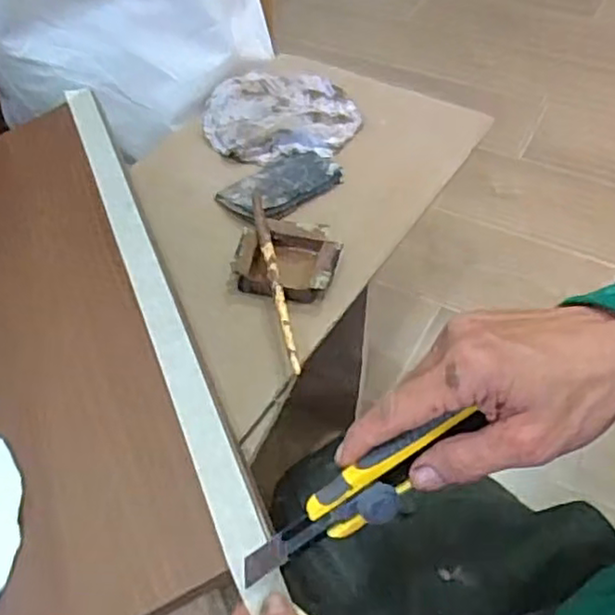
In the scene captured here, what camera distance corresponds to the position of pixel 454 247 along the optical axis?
44.33 inches

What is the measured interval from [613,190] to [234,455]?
41.81 inches

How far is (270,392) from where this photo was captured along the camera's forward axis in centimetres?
53.3

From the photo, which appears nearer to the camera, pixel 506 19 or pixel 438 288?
pixel 438 288

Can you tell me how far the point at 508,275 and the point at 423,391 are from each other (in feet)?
2.73

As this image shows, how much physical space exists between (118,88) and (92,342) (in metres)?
0.30

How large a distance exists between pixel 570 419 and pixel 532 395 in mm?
21

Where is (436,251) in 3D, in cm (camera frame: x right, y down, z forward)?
(21.1, -9.2, 111.2)

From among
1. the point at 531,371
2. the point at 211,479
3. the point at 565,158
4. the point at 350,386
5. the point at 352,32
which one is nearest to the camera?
the point at 531,371

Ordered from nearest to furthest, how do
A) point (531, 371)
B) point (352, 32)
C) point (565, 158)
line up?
point (531, 371), point (565, 158), point (352, 32)

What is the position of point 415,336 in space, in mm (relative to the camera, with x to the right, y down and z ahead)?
(154, 41, 972)

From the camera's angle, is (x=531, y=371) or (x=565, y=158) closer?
(x=531, y=371)

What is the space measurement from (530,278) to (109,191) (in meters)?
0.78

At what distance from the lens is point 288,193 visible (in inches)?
26.42

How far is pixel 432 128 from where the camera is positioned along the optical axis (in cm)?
77.5

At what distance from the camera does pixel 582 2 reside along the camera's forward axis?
1.65m

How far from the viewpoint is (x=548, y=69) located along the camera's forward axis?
1452 mm

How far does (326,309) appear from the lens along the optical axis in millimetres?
589

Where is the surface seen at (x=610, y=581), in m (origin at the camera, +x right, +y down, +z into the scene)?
(0.185, 0.167, 0.425)

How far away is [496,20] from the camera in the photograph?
1643mm

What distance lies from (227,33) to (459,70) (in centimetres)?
85.2

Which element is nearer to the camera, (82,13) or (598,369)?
(598,369)

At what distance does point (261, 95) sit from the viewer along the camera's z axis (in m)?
0.78
